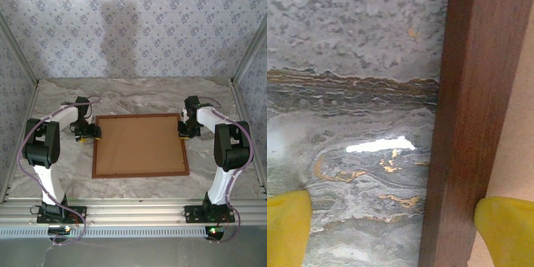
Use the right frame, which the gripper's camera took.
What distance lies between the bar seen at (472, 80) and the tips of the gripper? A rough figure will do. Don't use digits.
Five centimetres
